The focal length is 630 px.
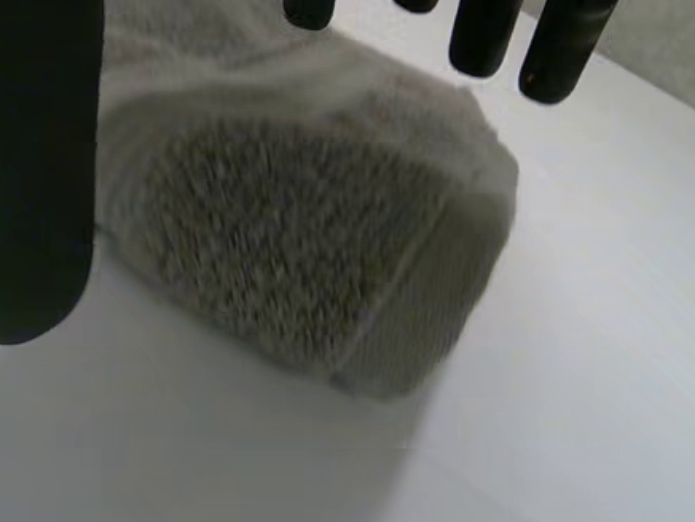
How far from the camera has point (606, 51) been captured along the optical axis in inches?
23.11

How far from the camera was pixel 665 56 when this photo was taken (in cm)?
57.4

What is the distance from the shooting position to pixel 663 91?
58.2cm

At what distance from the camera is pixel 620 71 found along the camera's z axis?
573 mm

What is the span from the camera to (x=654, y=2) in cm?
55.6

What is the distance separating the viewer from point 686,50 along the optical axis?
0.566 m

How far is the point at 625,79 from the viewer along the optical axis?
56.3 cm
